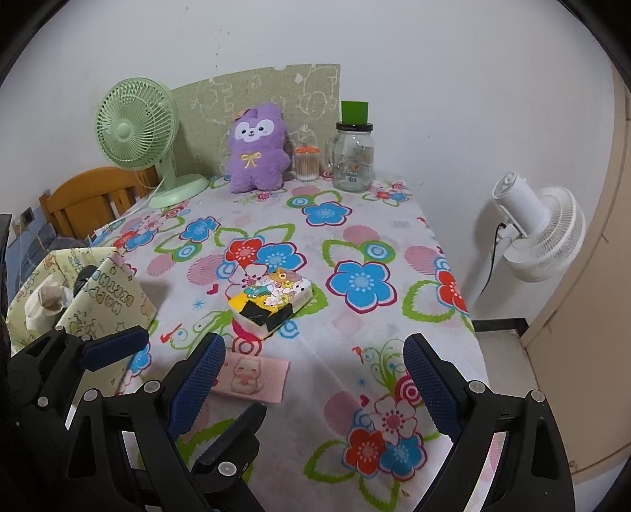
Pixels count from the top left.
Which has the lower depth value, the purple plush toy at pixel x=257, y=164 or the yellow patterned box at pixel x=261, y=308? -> the yellow patterned box
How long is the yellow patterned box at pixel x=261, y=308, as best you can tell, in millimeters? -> 79 millimeters
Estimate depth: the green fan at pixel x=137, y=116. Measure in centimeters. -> 30.6 centimeters
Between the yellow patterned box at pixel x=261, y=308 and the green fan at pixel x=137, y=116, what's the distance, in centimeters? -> 45.5 centimeters
